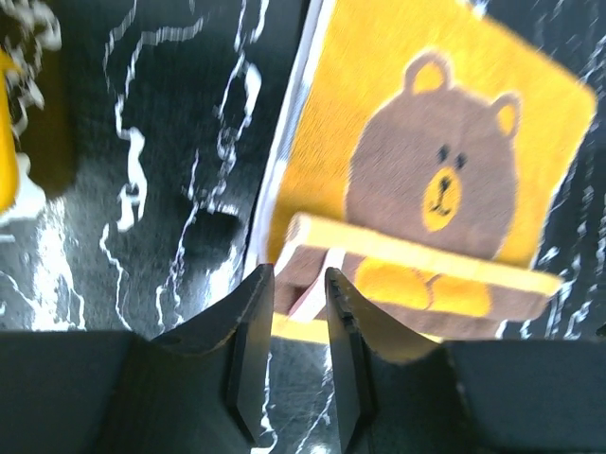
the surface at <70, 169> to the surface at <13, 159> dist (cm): 5.7
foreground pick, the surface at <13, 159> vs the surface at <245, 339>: surface at <245, 339>
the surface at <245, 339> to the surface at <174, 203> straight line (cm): 14.4
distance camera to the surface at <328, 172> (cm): 22.6
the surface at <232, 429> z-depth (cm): 7.4
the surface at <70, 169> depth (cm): 18.2
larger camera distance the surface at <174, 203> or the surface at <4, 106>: surface at <174, 203>
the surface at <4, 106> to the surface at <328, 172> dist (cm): 15.5
